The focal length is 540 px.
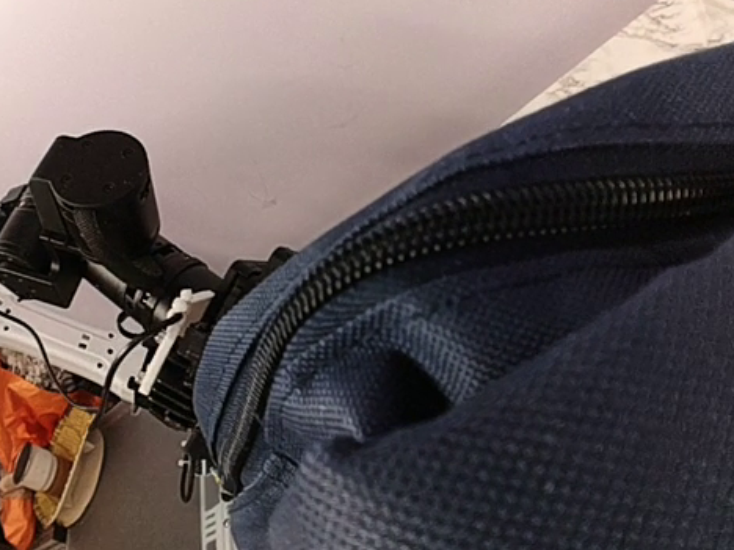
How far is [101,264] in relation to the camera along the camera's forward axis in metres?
0.296

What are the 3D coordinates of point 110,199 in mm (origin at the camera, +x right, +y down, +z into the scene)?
(-133, -38, 257)

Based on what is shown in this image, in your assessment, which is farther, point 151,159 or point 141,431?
point 141,431

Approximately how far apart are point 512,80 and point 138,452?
2.412 feet

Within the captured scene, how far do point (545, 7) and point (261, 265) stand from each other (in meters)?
0.496

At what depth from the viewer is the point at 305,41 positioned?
55.9 cm

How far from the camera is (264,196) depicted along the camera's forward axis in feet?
2.219

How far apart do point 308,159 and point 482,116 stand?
0.226 metres

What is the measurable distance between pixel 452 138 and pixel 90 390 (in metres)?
0.717

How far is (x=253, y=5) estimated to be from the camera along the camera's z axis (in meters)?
0.521

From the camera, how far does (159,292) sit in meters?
0.310

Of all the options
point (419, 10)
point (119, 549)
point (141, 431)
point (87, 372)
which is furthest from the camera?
point (141, 431)

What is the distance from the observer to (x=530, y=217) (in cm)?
7.1

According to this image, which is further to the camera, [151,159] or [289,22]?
[151,159]

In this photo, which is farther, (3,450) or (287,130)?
(3,450)

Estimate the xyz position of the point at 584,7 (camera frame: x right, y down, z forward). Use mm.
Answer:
(275, -329, 580)

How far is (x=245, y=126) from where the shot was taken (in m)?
0.611

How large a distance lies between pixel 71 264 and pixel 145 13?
33.2 centimetres

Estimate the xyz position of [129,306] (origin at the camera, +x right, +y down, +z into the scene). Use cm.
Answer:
(-14.9, 2.1, 31.7)

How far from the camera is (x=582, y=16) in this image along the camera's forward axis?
0.586m

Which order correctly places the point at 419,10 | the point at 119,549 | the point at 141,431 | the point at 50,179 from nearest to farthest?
the point at 50,179 → the point at 419,10 → the point at 119,549 → the point at 141,431

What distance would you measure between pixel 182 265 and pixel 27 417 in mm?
710

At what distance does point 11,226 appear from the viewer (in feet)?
1.010
